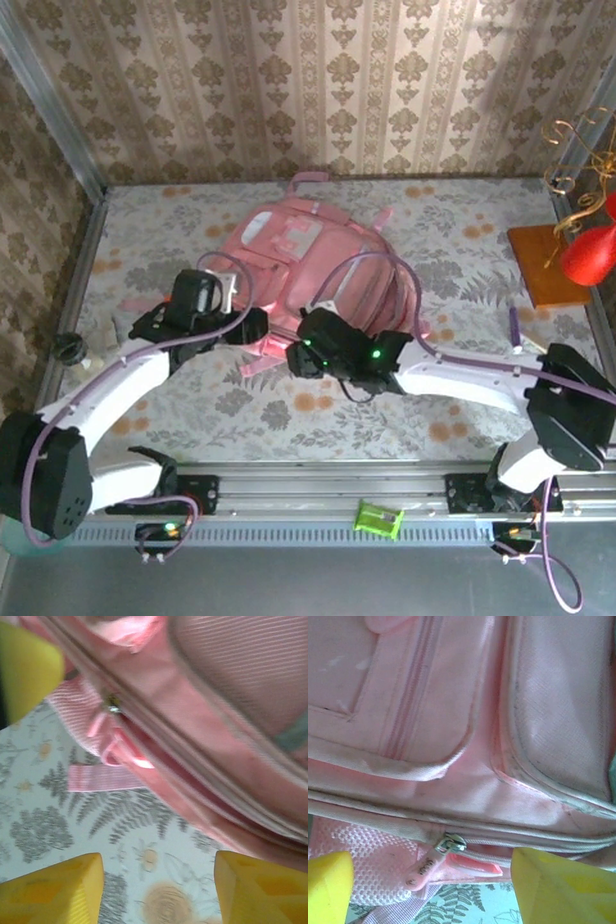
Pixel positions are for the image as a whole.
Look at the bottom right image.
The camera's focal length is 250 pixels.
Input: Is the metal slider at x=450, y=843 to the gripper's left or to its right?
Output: Right!
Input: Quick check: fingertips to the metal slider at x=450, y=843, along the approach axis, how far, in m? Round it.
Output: Estimated 0.03 m.
